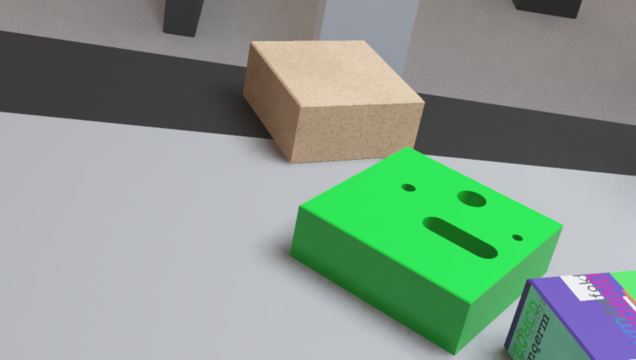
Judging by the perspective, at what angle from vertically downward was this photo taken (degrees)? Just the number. 59
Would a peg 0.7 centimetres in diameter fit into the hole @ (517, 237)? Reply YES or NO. NO
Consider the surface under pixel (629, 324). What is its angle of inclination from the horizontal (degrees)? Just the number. 0
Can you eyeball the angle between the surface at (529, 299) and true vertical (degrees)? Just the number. 0
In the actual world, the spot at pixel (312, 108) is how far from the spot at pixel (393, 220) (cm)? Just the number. 7.8
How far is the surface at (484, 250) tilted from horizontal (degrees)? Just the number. 90
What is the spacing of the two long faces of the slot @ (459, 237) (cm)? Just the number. 1.0
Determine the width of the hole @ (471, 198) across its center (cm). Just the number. 1.2
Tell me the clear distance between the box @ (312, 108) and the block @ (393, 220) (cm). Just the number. 2.7
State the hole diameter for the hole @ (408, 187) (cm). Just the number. 0.6
